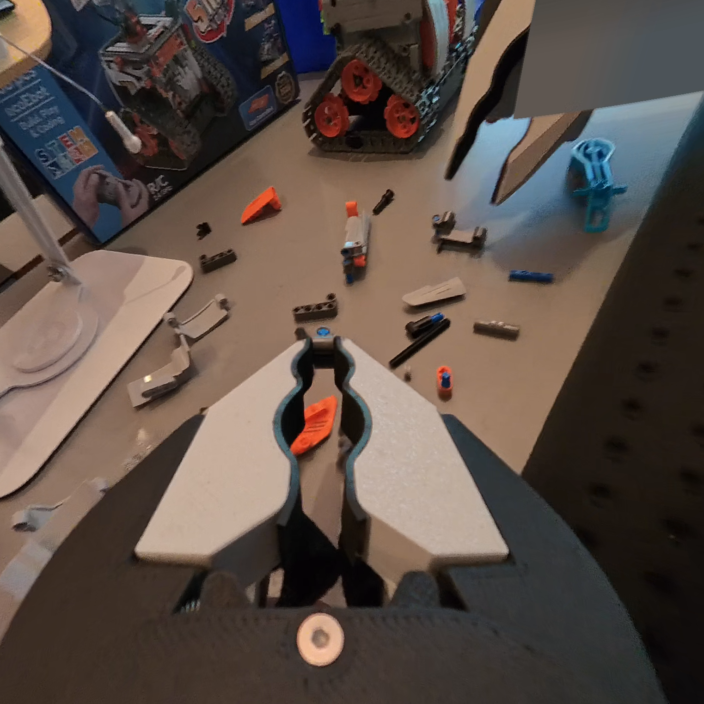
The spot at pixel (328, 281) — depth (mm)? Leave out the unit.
284

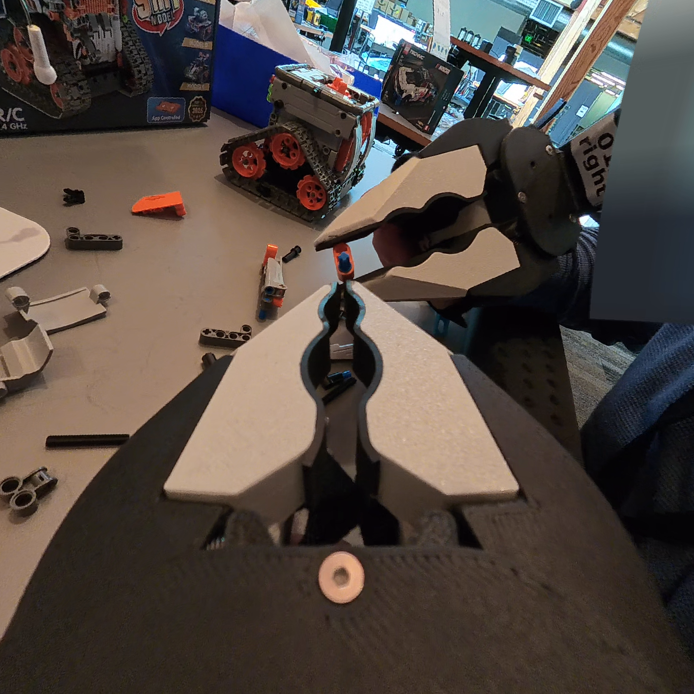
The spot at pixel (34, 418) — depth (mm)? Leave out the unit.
167

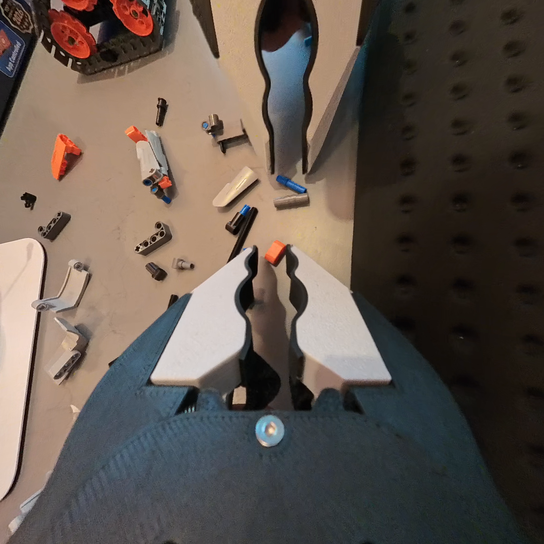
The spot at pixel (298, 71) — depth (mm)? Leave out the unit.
183

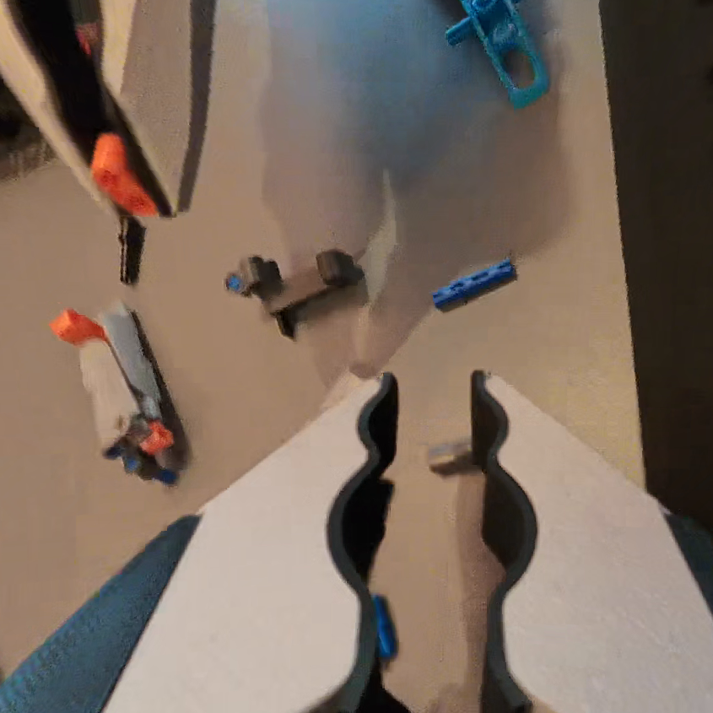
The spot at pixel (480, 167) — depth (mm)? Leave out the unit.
208

